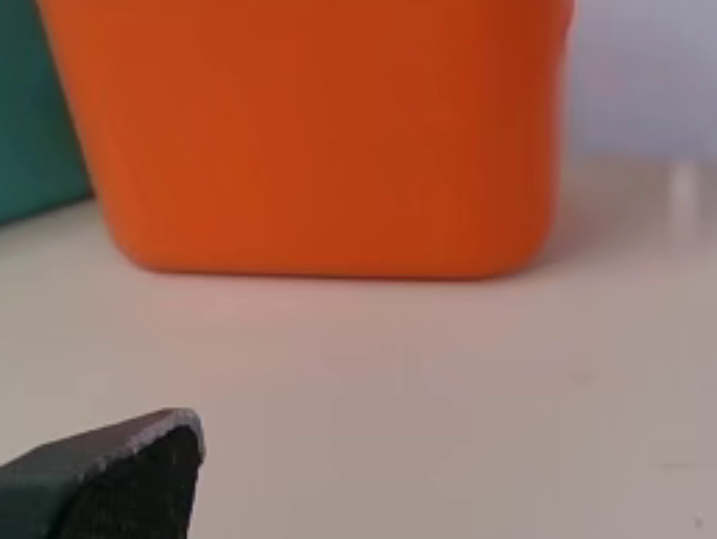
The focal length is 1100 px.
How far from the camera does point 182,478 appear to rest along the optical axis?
0.318 feet

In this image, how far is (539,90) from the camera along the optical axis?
1.566 feet

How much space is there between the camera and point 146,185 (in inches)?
20.46

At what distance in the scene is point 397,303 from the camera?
49.5 centimetres

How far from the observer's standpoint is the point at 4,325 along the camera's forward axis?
0.514 metres

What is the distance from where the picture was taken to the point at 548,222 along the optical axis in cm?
52.0

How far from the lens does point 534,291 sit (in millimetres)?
494
